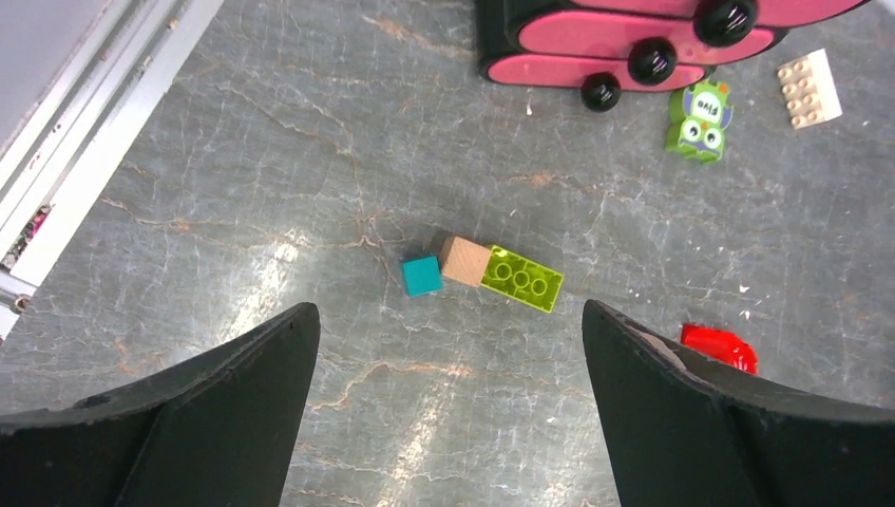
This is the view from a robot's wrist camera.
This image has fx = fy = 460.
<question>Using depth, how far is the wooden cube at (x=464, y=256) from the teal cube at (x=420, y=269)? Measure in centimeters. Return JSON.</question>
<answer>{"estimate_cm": 3.3}</answer>
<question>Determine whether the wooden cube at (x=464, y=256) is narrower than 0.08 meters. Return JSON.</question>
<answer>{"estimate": true}</answer>
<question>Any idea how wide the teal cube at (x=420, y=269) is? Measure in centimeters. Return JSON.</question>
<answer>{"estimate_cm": 2.5}</answer>
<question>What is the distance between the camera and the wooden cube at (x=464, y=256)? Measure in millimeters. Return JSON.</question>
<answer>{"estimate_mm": 330}</answer>
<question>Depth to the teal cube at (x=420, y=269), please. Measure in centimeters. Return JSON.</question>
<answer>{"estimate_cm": 32.7}</answer>
